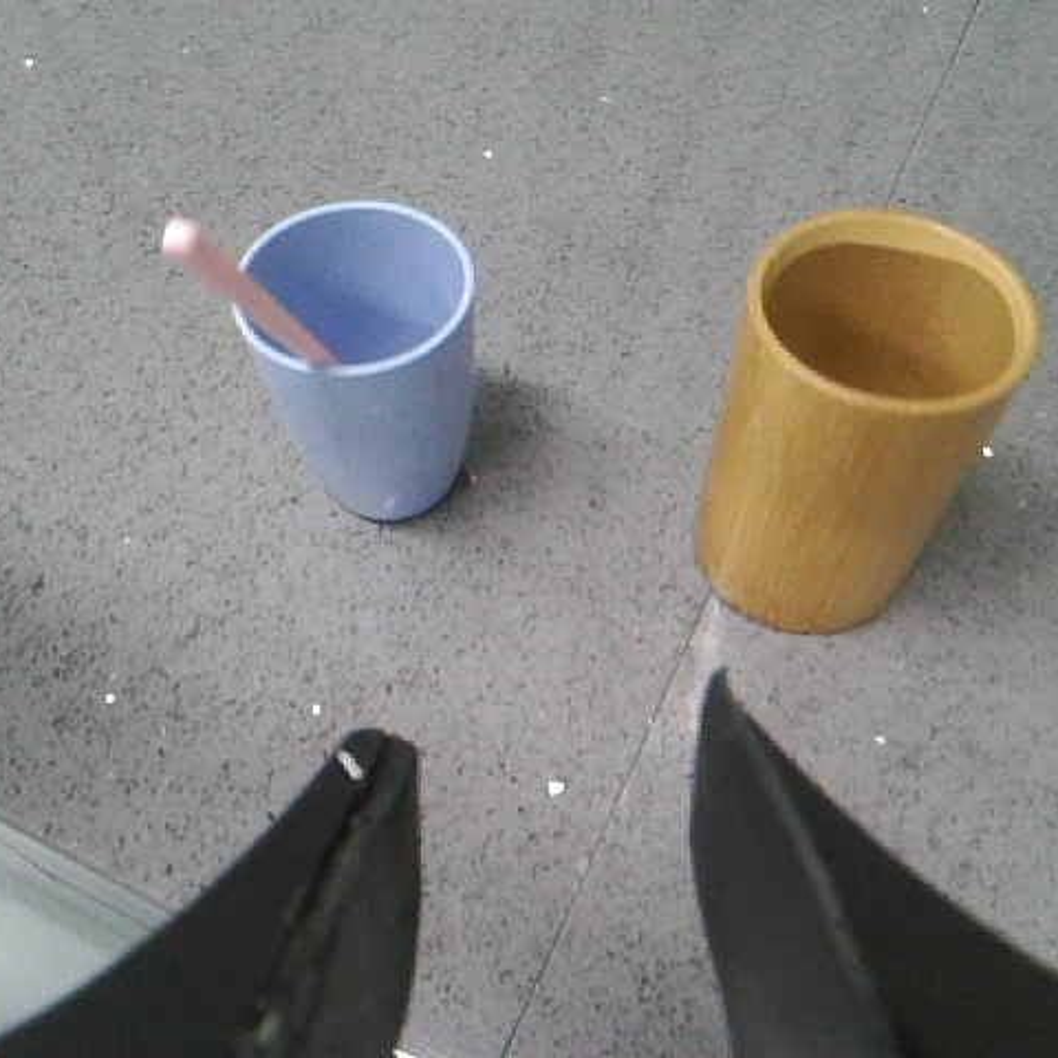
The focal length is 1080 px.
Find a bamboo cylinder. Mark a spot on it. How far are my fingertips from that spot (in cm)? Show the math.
Where the fingertips would meet: pixel (556, 801), depth: about 11.7 cm
Bamboo cylinder: pixel (891, 329), depth: about 36.1 cm
Forward = object depth - fingertip depth = 36.1 - 11.7 = 24.4 cm
Right of the fingertips: about 11.7 cm
Down from the fingertips: about -9.0 cm
Distance = sqrt(forward^2 + right^2 + down^2) = sqrt(24.4^2 + 11.7^2 + (-9.0)^2) = 28.5 cm
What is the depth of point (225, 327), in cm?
48.9
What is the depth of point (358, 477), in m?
0.390
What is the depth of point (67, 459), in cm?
44.8
